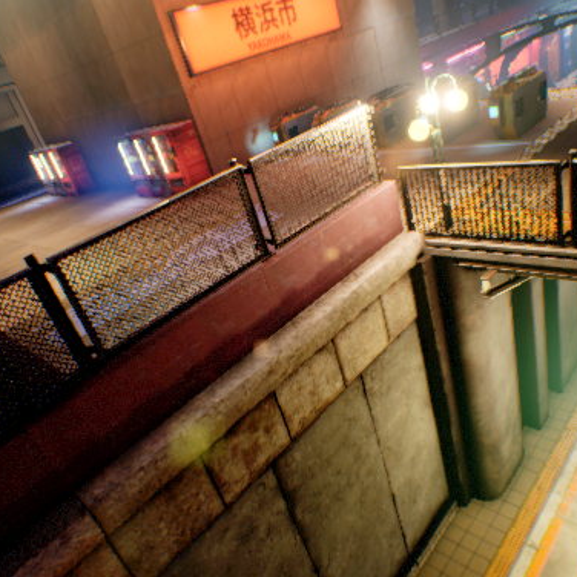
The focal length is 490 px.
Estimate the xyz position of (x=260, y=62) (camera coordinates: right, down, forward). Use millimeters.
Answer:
(-862, -7068, 15496)

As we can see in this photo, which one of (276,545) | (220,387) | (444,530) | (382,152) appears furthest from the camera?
(382,152)

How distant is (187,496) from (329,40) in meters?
16.4

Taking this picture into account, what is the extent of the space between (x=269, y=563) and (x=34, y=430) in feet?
12.9

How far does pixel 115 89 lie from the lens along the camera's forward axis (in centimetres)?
1629

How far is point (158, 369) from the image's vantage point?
531 cm

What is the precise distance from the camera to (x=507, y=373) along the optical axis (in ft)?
31.5

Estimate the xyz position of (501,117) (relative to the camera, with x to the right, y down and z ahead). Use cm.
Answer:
(475, -380, 1085)

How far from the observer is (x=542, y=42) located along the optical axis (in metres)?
36.7

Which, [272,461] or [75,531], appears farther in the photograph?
[272,461]

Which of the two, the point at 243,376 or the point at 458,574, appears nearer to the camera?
the point at 243,376

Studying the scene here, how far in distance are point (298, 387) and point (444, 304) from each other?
327cm

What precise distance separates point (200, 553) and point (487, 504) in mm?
7037

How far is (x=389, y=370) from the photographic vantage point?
8.11 metres

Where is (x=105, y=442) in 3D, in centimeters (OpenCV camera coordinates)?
(-184, 156, 499)

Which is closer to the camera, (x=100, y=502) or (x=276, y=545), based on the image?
(x=100, y=502)

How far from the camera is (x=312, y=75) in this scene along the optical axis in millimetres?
17082

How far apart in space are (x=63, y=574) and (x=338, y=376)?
406 centimetres

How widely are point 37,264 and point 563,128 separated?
433 inches

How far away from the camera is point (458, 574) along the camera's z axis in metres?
9.17

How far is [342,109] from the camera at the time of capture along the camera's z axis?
14843 millimetres

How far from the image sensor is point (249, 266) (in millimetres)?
6083

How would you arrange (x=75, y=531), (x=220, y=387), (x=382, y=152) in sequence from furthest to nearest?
(x=382, y=152)
(x=220, y=387)
(x=75, y=531)
